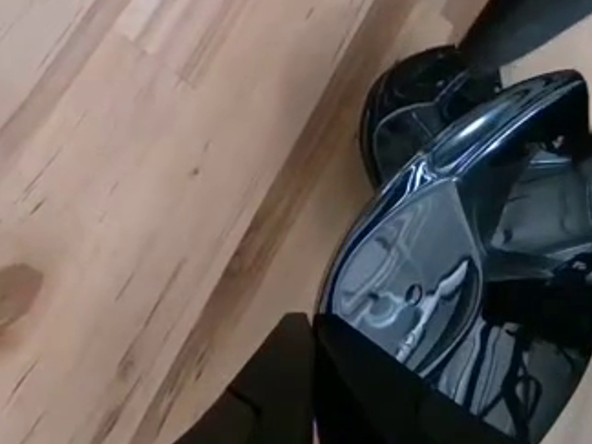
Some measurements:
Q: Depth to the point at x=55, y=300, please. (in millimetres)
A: 209 mm.
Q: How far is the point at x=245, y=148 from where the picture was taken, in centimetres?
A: The depth is 24.9 cm.
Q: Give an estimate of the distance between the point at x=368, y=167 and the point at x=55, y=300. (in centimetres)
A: My estimate is 13.6 cm.
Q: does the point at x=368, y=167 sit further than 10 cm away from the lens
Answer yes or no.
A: yes
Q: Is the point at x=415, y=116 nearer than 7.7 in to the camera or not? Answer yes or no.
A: no
